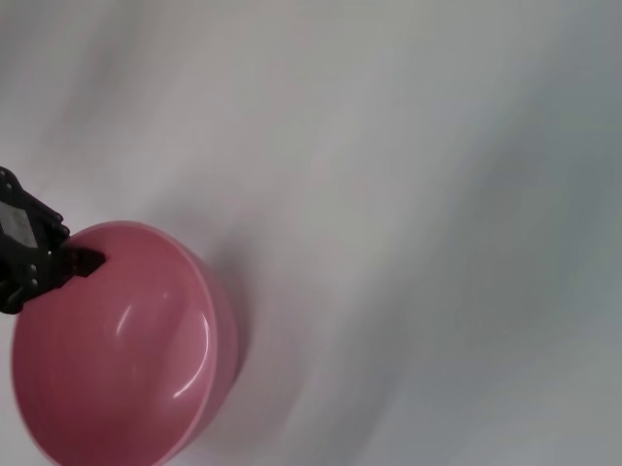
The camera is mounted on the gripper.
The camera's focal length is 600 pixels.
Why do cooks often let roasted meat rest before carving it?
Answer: Resting helps the meat hold on to its juices when it is cut.
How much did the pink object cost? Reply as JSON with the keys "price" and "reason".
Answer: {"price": null, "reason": "The photo doesn't show what it cost."}
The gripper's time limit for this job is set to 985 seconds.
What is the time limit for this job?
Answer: The time limit for this job is 985 seconds.
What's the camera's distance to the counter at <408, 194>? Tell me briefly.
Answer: Estimated at 0.156m.
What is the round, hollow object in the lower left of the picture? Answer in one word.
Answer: Bowl
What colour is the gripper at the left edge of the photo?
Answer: The gripper is mostly black.
